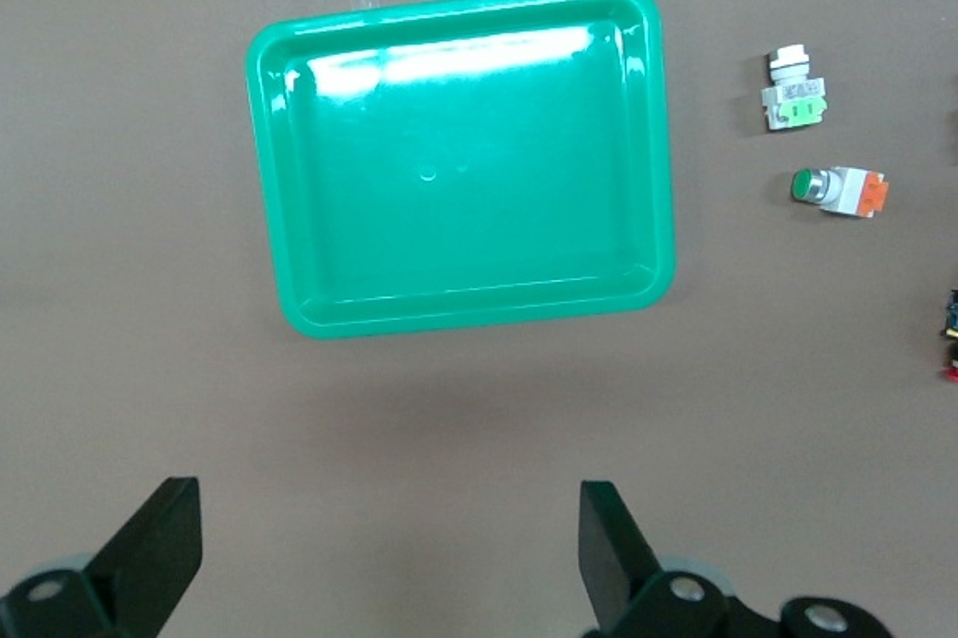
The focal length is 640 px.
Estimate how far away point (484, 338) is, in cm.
57.2
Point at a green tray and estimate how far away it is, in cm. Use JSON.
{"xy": [463, 153], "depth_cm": 54.7}
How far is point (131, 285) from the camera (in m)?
0.580
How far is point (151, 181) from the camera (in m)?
0.564
